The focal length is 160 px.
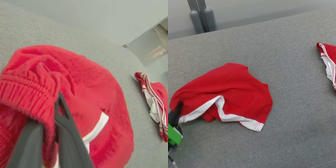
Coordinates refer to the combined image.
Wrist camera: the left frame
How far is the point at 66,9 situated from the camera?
713 mm

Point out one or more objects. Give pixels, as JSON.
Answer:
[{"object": "red garment", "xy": [90, 105]}]

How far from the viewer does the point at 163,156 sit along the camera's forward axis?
419 millimetres

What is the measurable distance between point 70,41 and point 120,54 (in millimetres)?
250

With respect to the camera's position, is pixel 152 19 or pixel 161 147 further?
pixel 152 19

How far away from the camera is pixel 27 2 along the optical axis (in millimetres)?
598

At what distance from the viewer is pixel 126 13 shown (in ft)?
2.942

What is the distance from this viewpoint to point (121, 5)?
0.830m

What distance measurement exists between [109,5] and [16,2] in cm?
43.9

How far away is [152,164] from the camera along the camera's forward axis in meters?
0.361

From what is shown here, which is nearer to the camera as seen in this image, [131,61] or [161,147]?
[161,147]

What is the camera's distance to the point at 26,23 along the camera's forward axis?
0.950ft

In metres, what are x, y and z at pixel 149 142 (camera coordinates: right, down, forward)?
(0.141, 0.131, 0.389)

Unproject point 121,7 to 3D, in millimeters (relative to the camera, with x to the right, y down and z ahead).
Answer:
(178, -375, 846)

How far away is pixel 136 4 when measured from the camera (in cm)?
86.8

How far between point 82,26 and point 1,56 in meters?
0.706

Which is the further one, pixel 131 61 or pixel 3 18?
pixel 131 61

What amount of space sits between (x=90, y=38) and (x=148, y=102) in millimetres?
236
